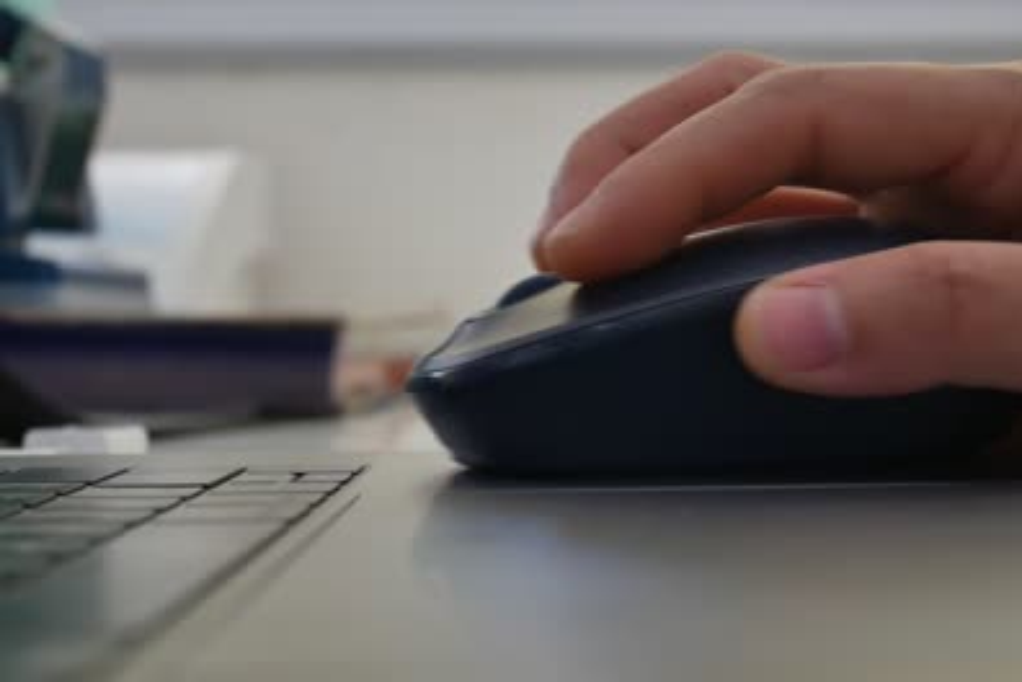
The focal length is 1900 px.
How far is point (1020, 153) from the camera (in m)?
0.340
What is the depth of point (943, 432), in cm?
31.4
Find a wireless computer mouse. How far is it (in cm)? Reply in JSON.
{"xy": [677, 378], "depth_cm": 30.1}
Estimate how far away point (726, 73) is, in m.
0.392
